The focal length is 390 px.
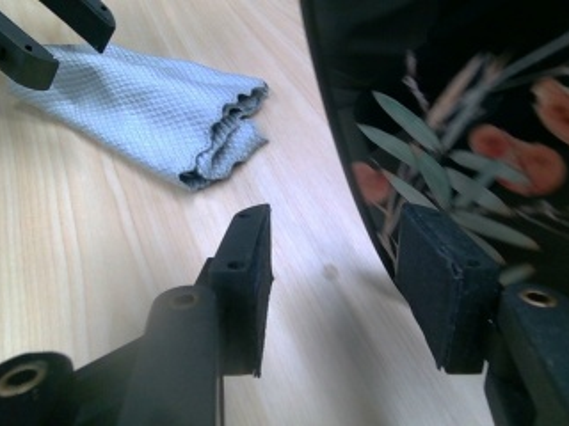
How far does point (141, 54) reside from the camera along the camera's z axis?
0.803 ft

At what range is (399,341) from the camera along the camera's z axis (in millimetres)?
133

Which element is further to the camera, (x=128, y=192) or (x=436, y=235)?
(x=128, y=192)

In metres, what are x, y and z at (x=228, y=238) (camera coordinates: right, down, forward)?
(-0.012, 0.006, 0.084)

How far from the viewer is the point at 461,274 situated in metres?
0.07

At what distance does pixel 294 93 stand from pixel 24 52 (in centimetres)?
12.6

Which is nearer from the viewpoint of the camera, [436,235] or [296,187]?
[436,235]

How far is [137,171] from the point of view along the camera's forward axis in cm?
19.2

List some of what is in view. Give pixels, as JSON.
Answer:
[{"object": "black lacquer tray", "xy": [530, 132]}]

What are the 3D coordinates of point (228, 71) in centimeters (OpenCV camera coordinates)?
(-3.3, -8.5, 23.4)

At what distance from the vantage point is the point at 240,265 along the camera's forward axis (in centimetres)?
7.5

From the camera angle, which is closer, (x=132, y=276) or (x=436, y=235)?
(x=436, y=235)

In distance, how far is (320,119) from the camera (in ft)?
0.66

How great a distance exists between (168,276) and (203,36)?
17.6 centimetres

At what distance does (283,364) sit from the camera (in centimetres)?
13.3

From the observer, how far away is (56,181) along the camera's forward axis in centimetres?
19.3

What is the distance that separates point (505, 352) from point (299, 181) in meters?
0.12
